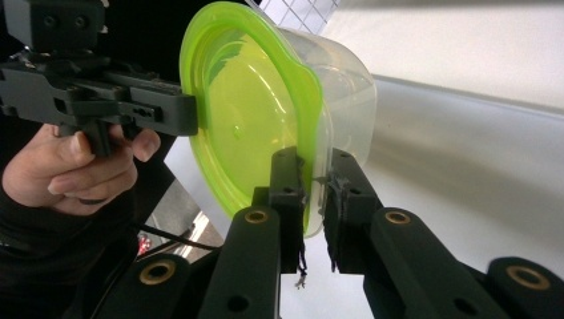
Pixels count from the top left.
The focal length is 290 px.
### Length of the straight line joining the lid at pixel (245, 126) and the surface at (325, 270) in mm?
It's about 178 mm.

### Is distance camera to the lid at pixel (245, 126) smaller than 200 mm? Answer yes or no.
Yes.

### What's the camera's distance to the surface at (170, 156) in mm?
Depth: 543 mm.

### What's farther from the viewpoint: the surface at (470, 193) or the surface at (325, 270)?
The surface at (325, 270), by depth.

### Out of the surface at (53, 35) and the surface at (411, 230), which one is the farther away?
The more distant is the surface at (53, 35).

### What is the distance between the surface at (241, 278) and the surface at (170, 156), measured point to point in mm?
Just about 531 mm.

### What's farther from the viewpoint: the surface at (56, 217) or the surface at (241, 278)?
The surface at (56, 217), it's more distant.

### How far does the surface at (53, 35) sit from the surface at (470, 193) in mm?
approx 311 mm

